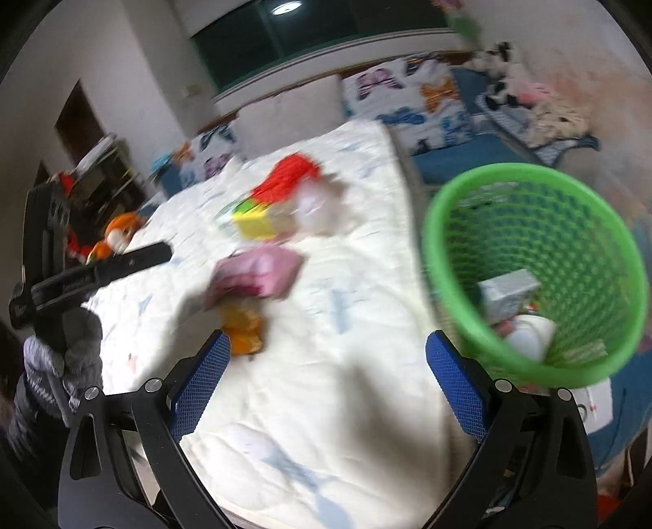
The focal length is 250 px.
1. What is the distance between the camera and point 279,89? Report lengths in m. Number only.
1.624
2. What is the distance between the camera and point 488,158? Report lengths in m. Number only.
0.819
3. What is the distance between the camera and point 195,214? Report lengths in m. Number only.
0.499
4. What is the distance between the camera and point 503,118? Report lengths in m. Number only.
0.771
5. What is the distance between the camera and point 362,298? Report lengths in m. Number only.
0.203
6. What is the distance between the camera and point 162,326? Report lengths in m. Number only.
0.271
